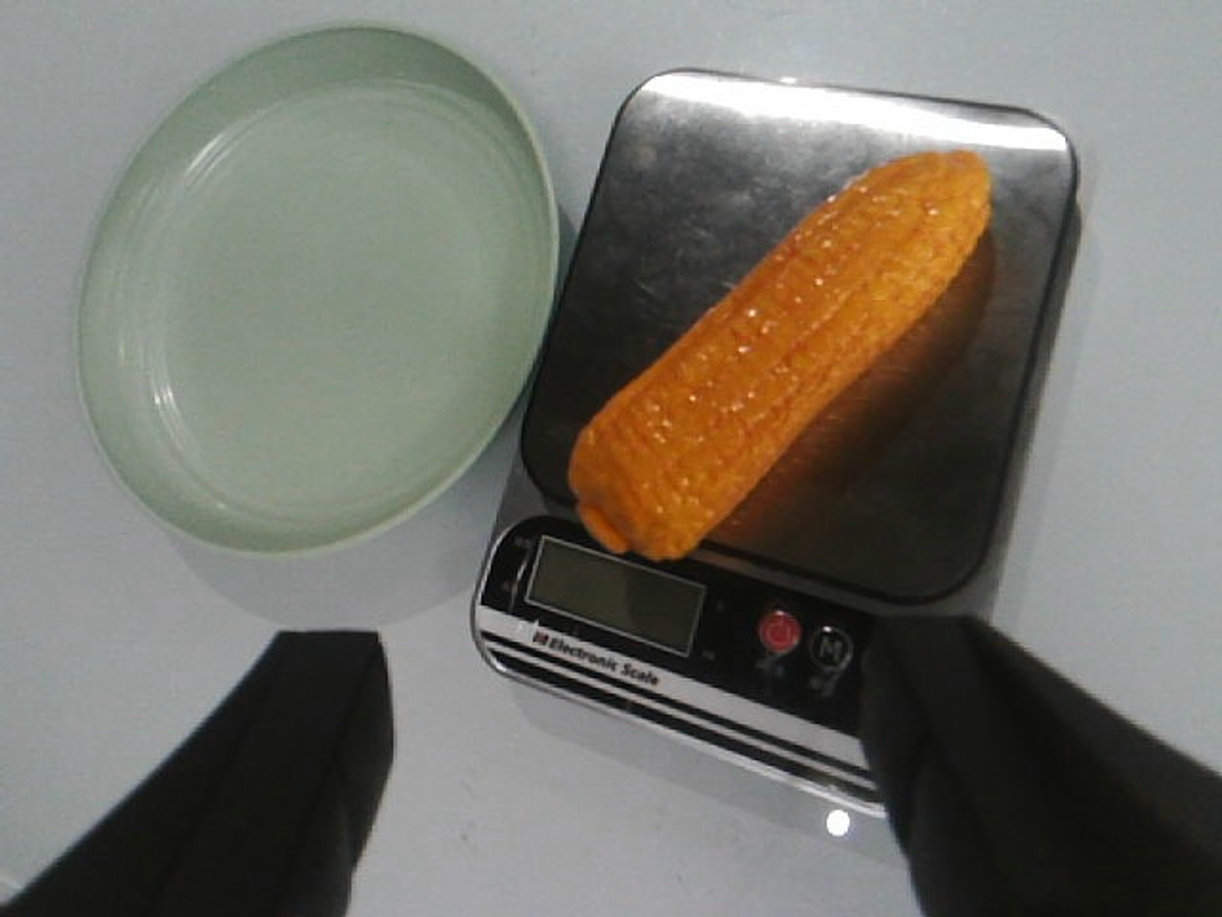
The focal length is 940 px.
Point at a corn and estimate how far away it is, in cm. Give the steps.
Position in the image: (676, 449)
Opposite edges: (592, 533), (973, 153)
Size in pixels = √((973 − 592)² + (533 − 153)²) = 538 px
Actual size ≈ 13.9 cm
Depth = focal length × actual size ÷ size in pixels = 940 × 13.9 ÷ 538 = 24.3 cm
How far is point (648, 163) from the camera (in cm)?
29.3
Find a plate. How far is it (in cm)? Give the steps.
Position in the image: (319, 276)
Opposite edges: (181, 530), (454, 52)
Size in pixels = √((454 − 181)² + (530 − 52)²) = 550 px
Actual size ≈ 19.5 cm
Depth = focal length × actual size ÷ size in pixels = 940 × 19.5 ÷ 550 = 33.3 cm
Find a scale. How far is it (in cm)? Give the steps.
Position in the image: (728, 648)
Opposite edges: (693, 742), (872, 94)
Size in pixels = √((872 − 693)² + (742 − 94)²) = 672 px
Actual size ≈ 19.6 cm
Depth = focal length × actual size ÷ size in pixels = 940 × 19.6 ÷ 672 = 27.4 cm
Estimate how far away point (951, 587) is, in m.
0.247
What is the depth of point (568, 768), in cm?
30.6
